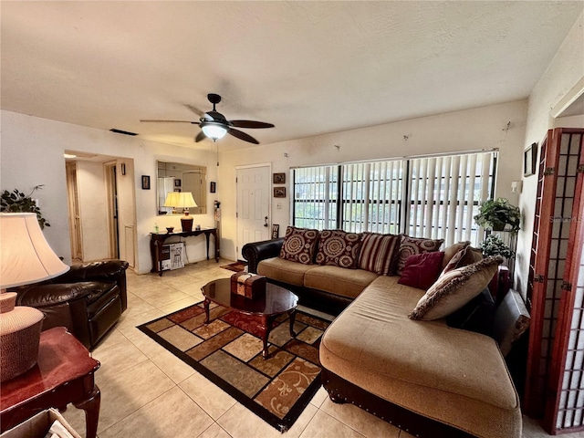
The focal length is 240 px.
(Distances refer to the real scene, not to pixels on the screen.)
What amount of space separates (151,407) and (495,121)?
414cm

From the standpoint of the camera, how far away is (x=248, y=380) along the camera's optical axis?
182 cm

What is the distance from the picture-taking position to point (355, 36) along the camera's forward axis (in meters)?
1.61

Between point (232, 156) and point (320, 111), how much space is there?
2827 millimetres

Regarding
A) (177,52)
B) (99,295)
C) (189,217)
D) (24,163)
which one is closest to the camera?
(177,52)

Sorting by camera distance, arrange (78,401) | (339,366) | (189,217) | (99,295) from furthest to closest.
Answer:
(189,217) → (99,295) → (339,366) → (78,401)

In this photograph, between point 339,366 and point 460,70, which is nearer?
point 339,366

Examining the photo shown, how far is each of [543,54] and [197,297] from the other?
4.19 m

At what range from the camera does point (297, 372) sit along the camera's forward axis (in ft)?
6.27

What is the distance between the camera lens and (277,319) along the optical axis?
8.98 feet

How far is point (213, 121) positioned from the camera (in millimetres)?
2225

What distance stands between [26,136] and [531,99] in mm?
5907

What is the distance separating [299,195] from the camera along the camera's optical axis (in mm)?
4441

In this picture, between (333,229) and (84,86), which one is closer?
(84,86)

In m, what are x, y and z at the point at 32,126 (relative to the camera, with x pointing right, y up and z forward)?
(-3.42, 1.22, 3.19)

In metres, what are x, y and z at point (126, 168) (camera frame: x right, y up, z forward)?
(-2.99, 0.91, 4.38)

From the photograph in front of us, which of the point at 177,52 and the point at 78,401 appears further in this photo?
the point at 177,52

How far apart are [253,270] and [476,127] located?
3340mm

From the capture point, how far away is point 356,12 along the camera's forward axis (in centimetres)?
140

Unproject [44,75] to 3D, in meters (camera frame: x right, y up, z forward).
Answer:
(-2.18, 1.26, 2.13)

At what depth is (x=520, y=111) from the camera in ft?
8.56

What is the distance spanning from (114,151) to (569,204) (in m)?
5.24

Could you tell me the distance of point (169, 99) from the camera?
2572mm
